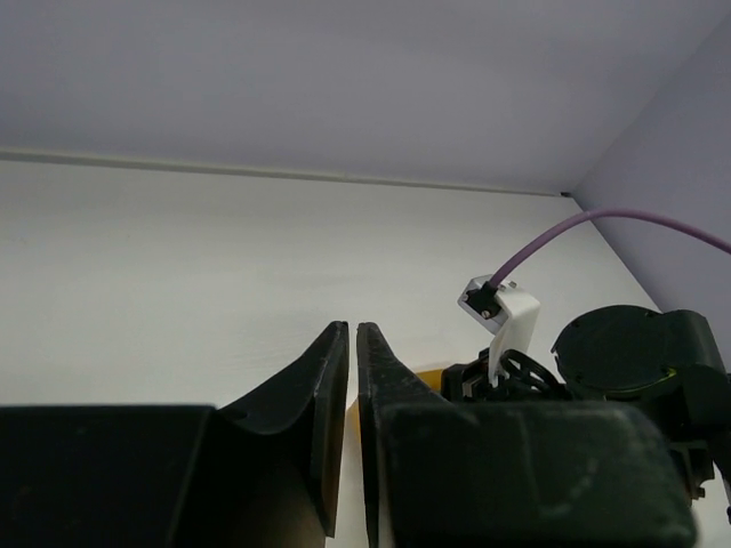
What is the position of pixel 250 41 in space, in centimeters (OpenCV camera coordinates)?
(-15.0, -30.4, 56.5)

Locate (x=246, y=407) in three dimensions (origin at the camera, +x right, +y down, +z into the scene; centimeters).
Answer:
(-2.1, 2.2, 7.8)

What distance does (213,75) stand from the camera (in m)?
0.59

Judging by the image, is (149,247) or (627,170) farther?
(627,170)

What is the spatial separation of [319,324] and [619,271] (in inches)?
25.02

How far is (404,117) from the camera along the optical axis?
2.376 feet

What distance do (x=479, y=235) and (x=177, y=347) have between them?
20.32 inches

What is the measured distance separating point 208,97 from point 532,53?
49.4cm

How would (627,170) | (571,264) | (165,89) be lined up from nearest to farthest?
(165,89) < (571,264) < (627,170)

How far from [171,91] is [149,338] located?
1.110 ft

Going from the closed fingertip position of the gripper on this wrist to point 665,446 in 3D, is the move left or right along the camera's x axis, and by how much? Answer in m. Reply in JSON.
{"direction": "right", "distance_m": 0.027}

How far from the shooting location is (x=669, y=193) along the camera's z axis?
2.674ft

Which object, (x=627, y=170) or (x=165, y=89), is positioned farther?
(x=627, y=170)

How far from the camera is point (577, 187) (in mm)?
996

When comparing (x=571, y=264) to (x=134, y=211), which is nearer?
(x=134, y=211)

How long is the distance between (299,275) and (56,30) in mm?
388

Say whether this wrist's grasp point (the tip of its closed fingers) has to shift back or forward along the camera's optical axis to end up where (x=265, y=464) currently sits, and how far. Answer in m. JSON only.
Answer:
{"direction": "back", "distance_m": 0.098}

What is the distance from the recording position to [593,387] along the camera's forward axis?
0.21 metres

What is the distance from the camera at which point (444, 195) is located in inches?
31.89

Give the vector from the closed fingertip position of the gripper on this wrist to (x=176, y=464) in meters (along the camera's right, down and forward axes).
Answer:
(-0.010, -0.001, -0.113)

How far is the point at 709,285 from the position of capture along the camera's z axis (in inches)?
29.90

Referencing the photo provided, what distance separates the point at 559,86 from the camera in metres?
0.76

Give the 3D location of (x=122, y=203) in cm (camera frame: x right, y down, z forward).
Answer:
(-30.6, -9.6, 55.3)

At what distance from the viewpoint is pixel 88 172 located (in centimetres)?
56.5

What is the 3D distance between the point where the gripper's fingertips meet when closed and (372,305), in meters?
0.44

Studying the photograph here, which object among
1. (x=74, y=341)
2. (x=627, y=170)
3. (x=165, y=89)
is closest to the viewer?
(x=74, y=341)

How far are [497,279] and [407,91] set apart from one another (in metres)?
0.48
